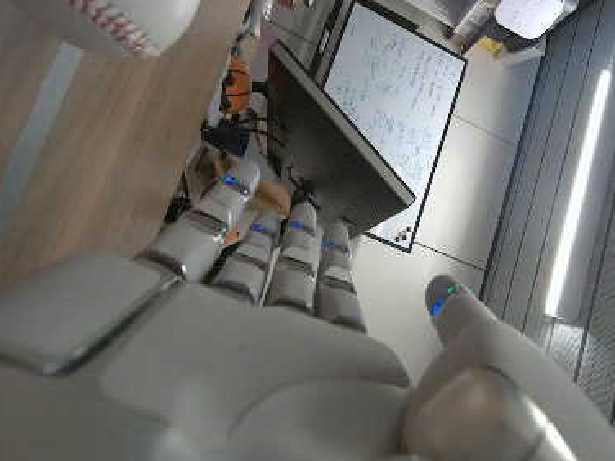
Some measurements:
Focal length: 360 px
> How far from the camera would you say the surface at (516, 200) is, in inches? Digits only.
87.5
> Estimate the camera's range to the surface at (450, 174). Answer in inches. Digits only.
91.7
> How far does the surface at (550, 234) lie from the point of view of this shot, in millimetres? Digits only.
1843
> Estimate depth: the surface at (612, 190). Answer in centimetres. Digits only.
153.5
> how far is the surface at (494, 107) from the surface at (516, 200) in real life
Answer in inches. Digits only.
25.5
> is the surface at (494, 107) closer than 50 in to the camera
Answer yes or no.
No
